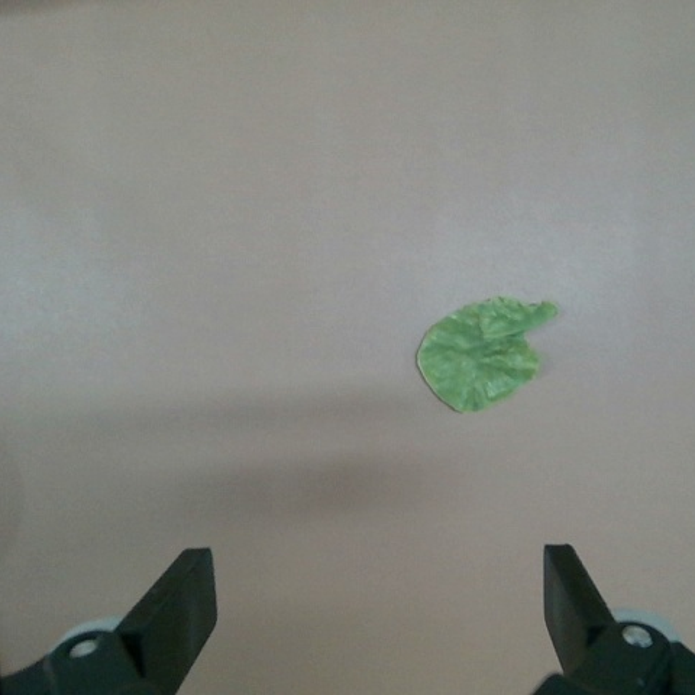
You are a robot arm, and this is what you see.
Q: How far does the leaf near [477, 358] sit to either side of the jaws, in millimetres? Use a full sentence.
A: The side-to-side move that centers the gripper on the leaf near [477, 358] is 74 millimetres right.
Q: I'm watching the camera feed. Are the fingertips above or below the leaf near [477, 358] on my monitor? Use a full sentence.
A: In the shot, the fingertips are below the leaf near [477, 358].
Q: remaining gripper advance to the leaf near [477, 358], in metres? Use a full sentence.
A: In the gripper's forward direction, the gap from the tips to the leaf near [477, 358] measures 0.397 metres.
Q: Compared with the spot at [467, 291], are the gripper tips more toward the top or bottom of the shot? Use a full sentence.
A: The gripper tips are nearer the bottom of the shot than the spot at [467, 291].
